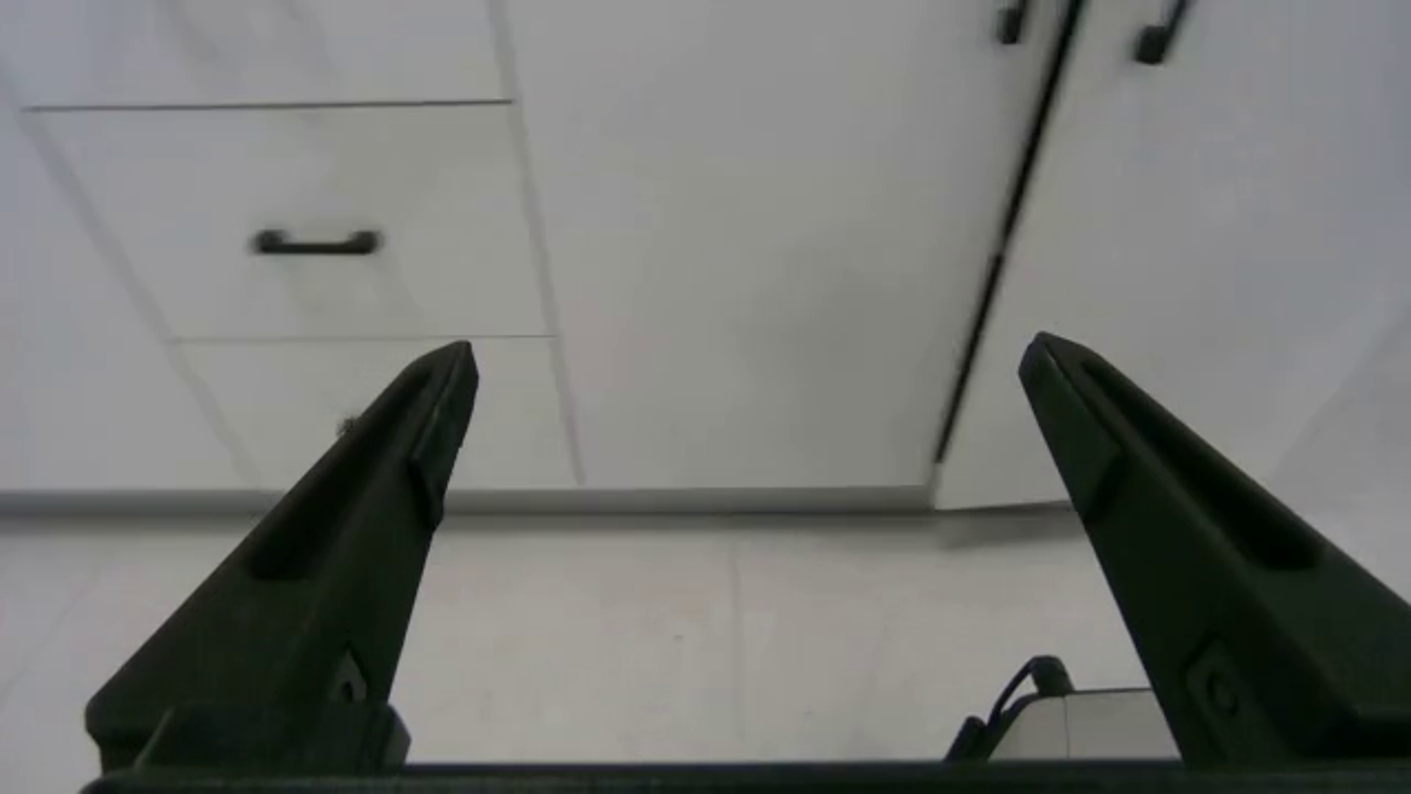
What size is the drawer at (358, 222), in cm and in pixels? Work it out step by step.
True size ~ 36.5 cm
Edges: (106, 226), (525, 220)
Apparent size = sqrt((525 - 106)**2 + (226 - 220)**2) = 419 px
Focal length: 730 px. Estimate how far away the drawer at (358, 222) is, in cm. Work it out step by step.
Distance = focal length * true size / apparent size = 730 * 36.5 / 419 = 63.6 cm
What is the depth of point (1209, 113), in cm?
52.1
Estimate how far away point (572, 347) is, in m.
0.68
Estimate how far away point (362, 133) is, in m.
0.55
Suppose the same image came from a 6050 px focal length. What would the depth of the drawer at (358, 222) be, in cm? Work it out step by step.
Distance = focal length * true size / apparent size = 6050 * 36.5 / 419 = 527.0 cm
